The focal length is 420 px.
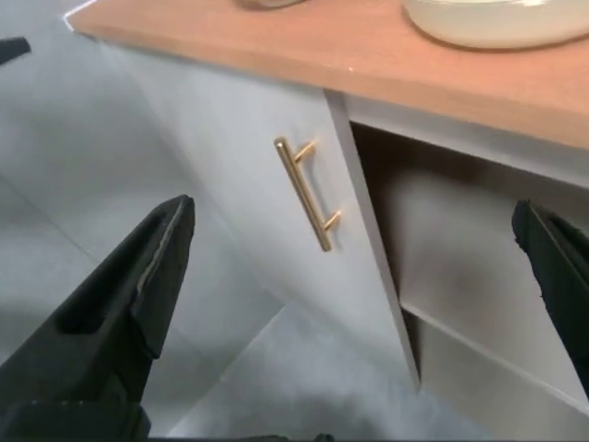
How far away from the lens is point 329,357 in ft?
3.116

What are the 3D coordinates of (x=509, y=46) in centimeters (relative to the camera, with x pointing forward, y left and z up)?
(19.6, -10.6, 8.6)

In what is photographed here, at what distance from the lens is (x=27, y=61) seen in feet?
1.767

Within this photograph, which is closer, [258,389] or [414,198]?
[414,198]

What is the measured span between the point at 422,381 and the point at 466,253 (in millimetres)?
294

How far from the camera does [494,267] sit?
20.57 inches

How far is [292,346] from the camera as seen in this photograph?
1.003 metres

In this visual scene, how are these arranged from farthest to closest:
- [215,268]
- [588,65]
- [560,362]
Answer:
[215,268] > [560,362] > [588,65]

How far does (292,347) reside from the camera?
100.1 cm

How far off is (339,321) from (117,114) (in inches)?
19.34

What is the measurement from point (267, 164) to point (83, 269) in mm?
415

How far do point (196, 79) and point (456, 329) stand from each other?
411 mm

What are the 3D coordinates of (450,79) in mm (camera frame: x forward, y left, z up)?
(199, -77, 70)

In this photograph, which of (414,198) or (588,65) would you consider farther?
(414,198)

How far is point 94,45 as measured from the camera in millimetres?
571

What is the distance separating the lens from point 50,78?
559 millimetres

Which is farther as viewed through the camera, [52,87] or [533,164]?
[52,87]

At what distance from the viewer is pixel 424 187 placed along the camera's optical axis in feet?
2.105

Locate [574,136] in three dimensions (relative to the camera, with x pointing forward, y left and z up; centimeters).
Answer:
(16.4, -11.6, 3.5)

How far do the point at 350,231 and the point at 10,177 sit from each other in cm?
46.3

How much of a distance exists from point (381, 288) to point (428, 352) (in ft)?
1.097

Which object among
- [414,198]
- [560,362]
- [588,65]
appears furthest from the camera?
[414,198]

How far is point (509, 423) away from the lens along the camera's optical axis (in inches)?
24.89
